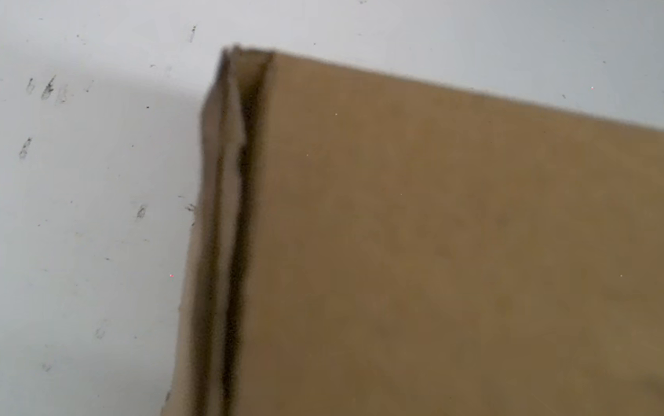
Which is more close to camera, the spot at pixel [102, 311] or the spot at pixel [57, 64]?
spot at pixel [102, 311]

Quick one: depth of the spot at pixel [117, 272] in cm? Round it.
20

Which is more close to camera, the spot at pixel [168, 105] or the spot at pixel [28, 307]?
spot at pixel [28, 307]

